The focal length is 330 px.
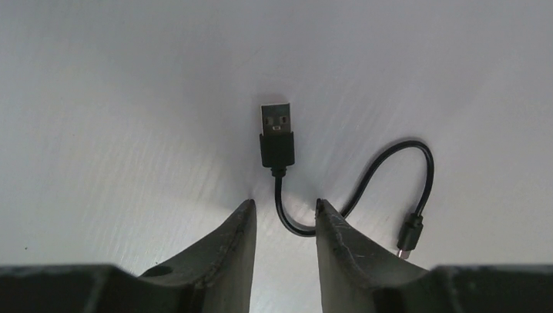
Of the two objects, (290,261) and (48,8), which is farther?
(290,261)

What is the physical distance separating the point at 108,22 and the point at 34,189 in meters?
0.08

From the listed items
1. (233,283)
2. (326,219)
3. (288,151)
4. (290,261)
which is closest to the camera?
(233,283)

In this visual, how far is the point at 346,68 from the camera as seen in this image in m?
0.13

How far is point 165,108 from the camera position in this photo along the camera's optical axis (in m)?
0.13

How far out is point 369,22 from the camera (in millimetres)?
124

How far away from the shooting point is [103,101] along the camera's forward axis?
133 mm

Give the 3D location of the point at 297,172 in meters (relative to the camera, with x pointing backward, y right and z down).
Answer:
(-0.146, 0.010, 0.007)

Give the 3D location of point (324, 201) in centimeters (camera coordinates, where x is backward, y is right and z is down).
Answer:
(-14.0, 2.1, 1.9)

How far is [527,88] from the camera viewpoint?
13.3 cm

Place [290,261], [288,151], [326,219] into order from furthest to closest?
[290,261] → [288,151] → [326,219]

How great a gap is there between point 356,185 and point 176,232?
0.283 ft

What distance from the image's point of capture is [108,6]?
12.1cm

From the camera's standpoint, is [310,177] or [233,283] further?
[310,177]

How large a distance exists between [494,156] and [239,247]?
0.12m

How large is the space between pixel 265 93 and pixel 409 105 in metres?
0.06

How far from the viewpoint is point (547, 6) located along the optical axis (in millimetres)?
122

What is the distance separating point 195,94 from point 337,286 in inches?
3.71

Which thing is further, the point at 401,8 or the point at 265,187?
the point at 265,187

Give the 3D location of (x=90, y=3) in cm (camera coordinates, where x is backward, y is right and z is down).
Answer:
(-12.0, -6.6, -5.4)

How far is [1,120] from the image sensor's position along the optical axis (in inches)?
5.31

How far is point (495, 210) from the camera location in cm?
15.4

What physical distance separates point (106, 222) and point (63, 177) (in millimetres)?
27
